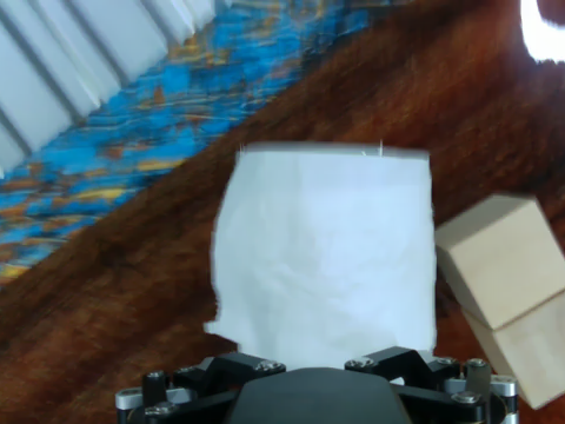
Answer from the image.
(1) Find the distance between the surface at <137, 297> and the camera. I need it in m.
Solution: approximately 0.379m
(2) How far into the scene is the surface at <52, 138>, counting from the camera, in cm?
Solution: approximately 36.5cm
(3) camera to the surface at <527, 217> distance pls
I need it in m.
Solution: approximately 0.320m
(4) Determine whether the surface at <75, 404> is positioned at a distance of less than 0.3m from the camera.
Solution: no
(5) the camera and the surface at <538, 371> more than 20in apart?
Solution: no
